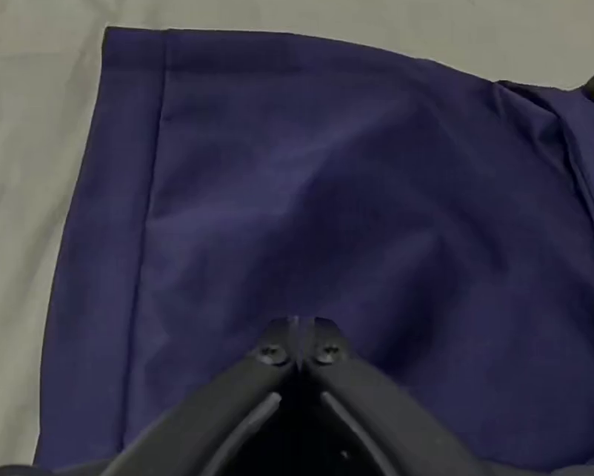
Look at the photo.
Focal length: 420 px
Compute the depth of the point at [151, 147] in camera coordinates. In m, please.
0.245 m

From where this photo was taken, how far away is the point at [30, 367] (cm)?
18.6 cm

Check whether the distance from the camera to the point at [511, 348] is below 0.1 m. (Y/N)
N

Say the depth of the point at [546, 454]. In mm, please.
197 mm

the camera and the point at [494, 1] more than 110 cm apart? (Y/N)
N

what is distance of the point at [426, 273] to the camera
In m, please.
0.235 m

